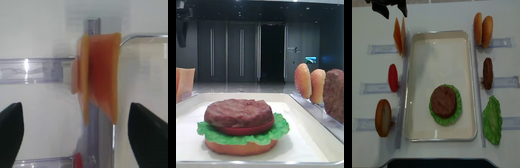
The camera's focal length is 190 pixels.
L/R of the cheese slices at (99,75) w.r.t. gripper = right
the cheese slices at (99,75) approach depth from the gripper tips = 84 mm
